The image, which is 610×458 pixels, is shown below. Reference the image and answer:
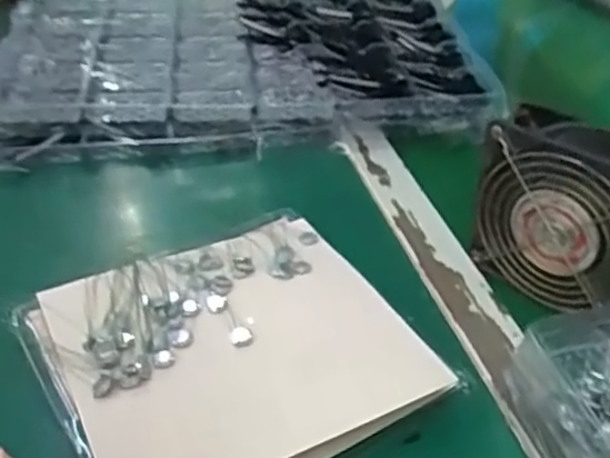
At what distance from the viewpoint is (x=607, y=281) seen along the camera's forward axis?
0.45 meters

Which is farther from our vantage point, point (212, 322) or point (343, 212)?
point (343, 212)

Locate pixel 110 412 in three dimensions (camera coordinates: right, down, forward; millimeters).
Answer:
(-105, 100, 392)

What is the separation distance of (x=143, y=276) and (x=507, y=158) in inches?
9.68

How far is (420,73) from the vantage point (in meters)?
0.68

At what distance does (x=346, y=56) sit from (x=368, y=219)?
0.16 m

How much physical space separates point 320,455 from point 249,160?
32.1 cm

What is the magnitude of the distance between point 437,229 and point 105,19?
1.549 feet

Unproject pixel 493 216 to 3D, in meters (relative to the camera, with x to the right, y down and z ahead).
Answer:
(0.129, -0.008, 0.497)

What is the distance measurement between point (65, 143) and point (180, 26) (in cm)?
24.8

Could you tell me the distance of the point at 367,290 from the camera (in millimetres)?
449

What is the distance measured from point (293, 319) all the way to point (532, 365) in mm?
139

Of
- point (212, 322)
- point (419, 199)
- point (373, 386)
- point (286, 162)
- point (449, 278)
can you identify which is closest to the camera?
point (373, 386)

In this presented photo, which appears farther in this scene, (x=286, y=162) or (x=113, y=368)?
(x=286, y=162)

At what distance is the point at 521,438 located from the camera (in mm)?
399

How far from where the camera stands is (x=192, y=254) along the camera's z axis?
0.49 m

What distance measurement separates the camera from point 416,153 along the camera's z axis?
692 millimetres

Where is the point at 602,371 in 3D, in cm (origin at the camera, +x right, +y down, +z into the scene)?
(15.8, 7.6, 37.8)

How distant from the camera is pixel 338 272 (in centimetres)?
47.2

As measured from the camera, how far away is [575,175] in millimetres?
439

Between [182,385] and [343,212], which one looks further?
[343,212]

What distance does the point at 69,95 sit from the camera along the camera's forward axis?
2.213 ft

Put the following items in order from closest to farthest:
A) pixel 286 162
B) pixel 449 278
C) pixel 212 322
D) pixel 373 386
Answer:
pixel 373 386
pixel 212 322
pixel 449 278
pixel 286 162
